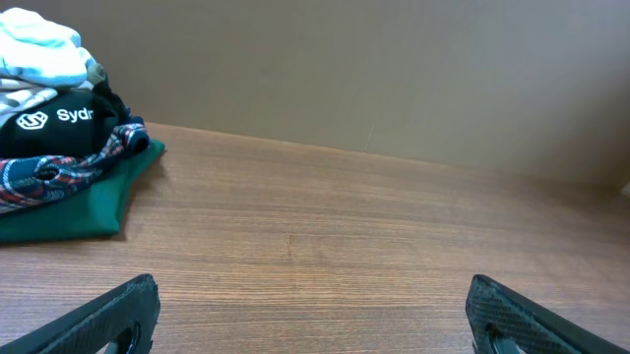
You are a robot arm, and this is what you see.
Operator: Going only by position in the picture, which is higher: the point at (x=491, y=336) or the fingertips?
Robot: the fingertips
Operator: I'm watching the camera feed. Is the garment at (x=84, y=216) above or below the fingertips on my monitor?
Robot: above
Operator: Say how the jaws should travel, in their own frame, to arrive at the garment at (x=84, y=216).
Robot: left: 22.3 cm, down: 9.6 cm, forward: 18.6 cm
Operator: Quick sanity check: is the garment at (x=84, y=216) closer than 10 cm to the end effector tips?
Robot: no
